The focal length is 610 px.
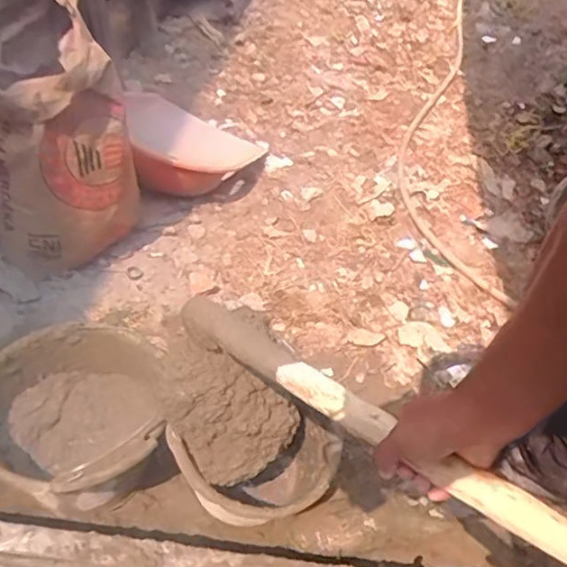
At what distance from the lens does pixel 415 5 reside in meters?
2.627

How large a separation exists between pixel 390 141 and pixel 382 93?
29.6cm

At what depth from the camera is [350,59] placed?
2243 millimetres

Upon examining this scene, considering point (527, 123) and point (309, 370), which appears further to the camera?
point (527, 123)

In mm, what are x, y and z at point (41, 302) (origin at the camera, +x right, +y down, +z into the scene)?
(-509, 42, 1293)

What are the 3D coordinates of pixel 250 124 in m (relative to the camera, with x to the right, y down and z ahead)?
(-0.098, -0.465, 1.862)

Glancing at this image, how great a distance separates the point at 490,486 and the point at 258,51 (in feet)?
6.272

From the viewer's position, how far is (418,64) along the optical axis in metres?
2.279

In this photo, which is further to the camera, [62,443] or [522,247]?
[522,247]

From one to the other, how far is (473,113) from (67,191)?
1441 millimetres

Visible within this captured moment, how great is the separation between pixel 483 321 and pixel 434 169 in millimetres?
593

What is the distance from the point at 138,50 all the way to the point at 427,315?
1.259 m

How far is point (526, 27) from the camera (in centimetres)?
260.5

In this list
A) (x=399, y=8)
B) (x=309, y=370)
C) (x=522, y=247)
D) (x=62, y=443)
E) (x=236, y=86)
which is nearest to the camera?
(x=309, y=370)

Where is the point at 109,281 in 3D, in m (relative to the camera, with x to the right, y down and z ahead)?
(-0.385, -0.001, 1.360)

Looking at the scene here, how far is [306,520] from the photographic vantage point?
994 mm

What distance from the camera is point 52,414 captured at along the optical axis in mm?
990

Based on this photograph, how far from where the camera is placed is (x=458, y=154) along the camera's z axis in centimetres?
191.1

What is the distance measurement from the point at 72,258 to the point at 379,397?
714 mm

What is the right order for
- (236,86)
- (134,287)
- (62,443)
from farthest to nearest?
(236,86)
(134,287)
(62,443)

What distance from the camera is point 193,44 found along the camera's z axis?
2108 mm

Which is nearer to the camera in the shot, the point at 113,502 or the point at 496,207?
the point at 113,502

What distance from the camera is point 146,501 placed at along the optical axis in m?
0.996
